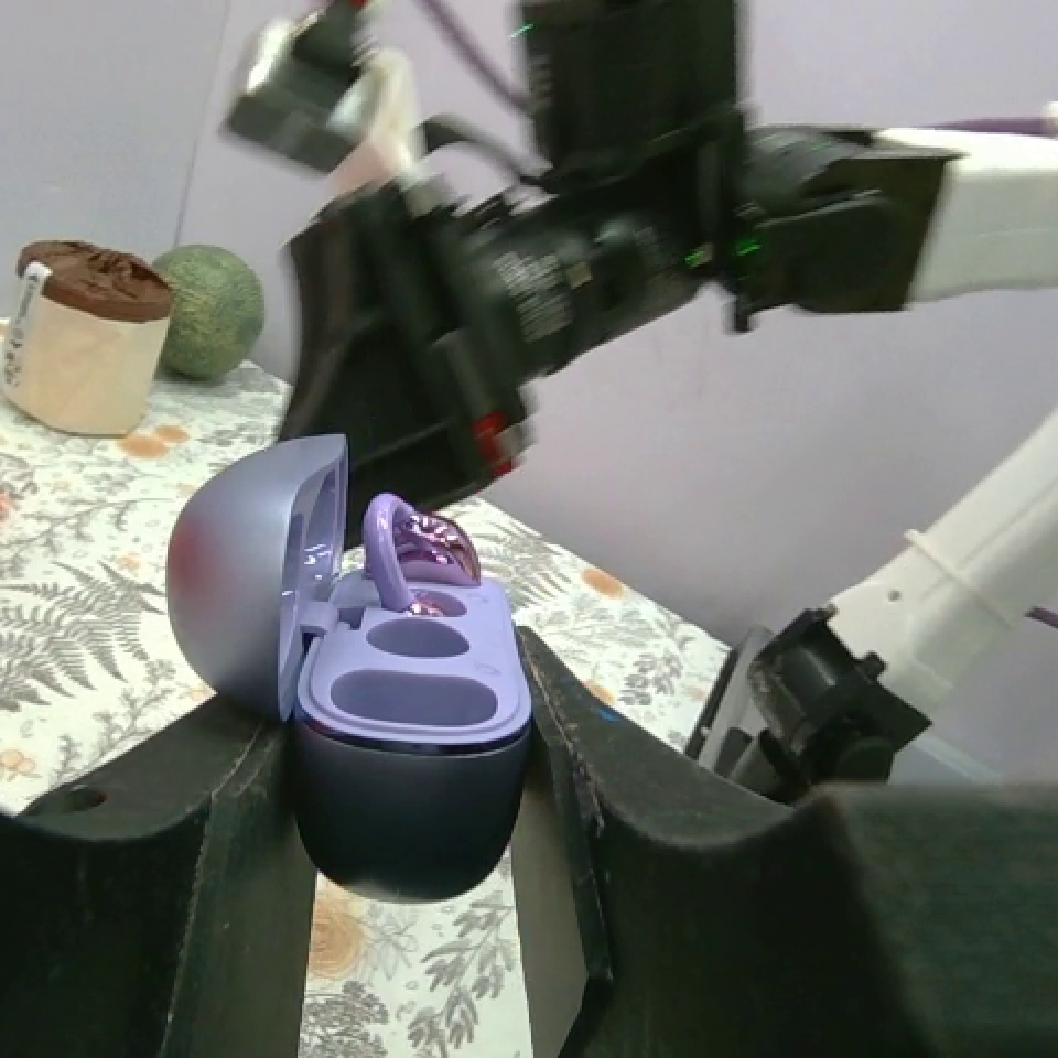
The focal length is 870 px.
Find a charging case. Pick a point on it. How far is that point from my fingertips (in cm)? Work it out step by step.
Where the fingertips would meet: at (415, 641), depth ~ 14.9 cm
Charging case: at (404, 706), depth ~ 9.9 cm
Ahead = object depth - fingertip depth = 9.9 - 14.9 = -5.0 cm
Right of the fingertips ~ -0.1 cm
Down from the fingertips ~ 0.1 cm
Distance = sqrt(ahead**2 + right**2 + down**2) = sqrt((-5.0)**2 + (-0.1)**2 + 0.1**2) = 5.0 cm
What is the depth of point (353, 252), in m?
0.26
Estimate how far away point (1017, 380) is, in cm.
65.1
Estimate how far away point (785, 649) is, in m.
0.50
